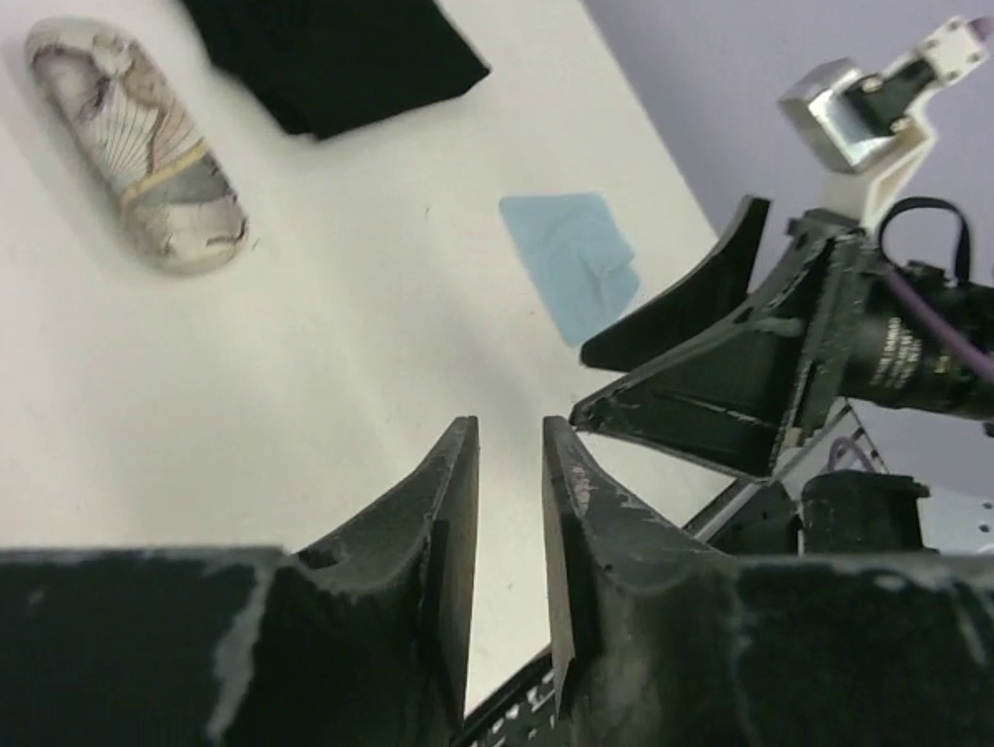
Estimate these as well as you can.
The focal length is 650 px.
From the jaws, how far left or right is the blue cloth seen at (572,248) in centimeters? A rough figure will do. Say it as you would aloud.
Answer: five centimetres to the right
The blue cloth seen at (572,248) — depth in centimeters? A rough figure will do. Say it as you would aloud.
Answer: fifty-seven centimetres
